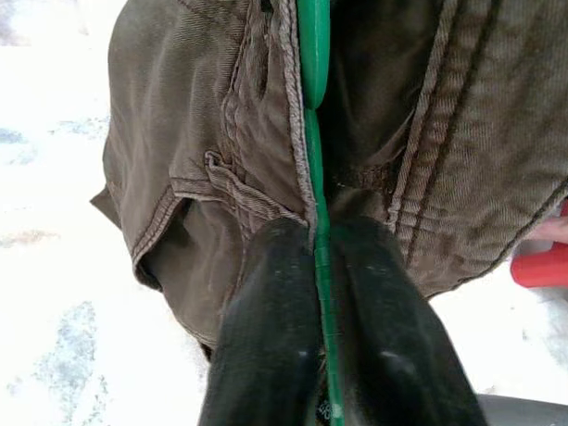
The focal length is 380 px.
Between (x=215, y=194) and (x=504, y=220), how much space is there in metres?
0.100

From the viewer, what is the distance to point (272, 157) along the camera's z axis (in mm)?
104

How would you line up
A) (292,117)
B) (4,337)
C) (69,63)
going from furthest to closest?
(69,63)
(4,337)
(292,117)

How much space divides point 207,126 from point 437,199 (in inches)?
3.27

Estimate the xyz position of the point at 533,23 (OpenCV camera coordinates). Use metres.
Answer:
(0.050, -0.038, 0.074)

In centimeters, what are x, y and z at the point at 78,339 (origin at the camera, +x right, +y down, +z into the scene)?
(-35.8, 22.0, 64.9)

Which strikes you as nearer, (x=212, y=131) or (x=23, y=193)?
(x=212, y=131)

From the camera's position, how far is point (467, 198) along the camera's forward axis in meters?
0.103

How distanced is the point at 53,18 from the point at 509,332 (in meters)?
1.254

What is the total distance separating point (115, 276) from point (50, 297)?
0.107 metres

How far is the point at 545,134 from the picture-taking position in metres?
0.085

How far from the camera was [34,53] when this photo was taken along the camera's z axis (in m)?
0.752

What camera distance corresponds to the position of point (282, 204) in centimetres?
11.0

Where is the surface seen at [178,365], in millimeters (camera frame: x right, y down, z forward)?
(-191, 276, 675)

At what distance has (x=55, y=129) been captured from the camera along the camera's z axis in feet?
2.385

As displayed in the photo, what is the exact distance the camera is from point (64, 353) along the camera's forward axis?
25.11 inches

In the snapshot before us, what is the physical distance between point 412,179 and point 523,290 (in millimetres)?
1022

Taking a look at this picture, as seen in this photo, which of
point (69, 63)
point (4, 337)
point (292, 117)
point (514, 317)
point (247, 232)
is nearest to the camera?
point (292, 117)

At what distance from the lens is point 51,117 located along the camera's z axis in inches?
28.76

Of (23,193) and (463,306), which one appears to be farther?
(463,306)

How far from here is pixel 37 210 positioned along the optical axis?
678 millimetres

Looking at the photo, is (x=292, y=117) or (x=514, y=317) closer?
(x=292, y=117)

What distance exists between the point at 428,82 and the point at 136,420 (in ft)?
2.427
